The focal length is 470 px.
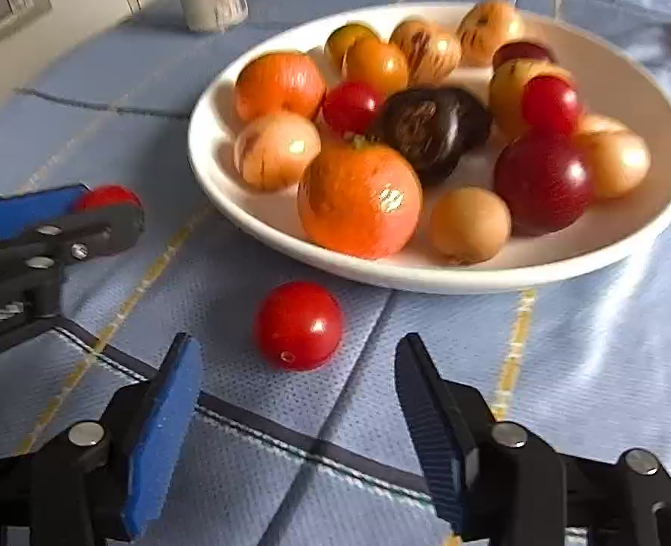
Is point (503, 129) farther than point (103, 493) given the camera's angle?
Yes

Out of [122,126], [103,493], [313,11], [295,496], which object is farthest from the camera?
[313,11]

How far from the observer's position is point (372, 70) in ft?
0.765

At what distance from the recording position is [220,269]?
0.203 meters

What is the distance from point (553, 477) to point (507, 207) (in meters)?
0.122

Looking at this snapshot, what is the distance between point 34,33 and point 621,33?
1369 millimetres

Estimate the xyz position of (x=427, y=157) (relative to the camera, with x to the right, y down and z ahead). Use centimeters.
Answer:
(3.9, -4.8, 18.9)

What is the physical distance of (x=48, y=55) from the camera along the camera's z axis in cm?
105.3

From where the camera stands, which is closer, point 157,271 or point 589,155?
point 589,155

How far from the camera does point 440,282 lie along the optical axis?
0.137 meters

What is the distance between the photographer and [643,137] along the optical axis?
19.7 centimetres

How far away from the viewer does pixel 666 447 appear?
124mm

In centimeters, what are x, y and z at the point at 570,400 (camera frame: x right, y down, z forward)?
(8.2, 4.5, 14.4)

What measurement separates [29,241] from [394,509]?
13.7cm

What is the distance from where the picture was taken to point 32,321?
0.335 feet

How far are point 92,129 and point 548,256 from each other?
0.319 metres

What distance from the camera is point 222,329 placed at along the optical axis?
7.17 inches
